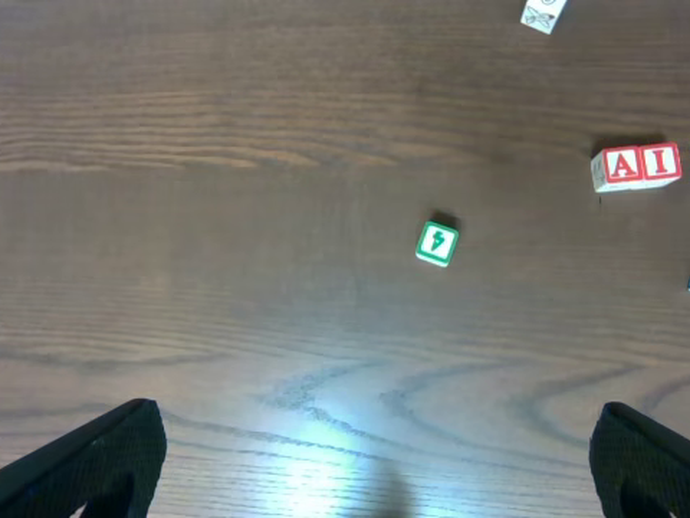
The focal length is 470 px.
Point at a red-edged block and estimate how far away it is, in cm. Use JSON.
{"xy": [661, 164], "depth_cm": 38.0}
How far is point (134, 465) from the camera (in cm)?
8.5
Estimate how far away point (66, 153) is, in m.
0.48
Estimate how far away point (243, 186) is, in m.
0.45
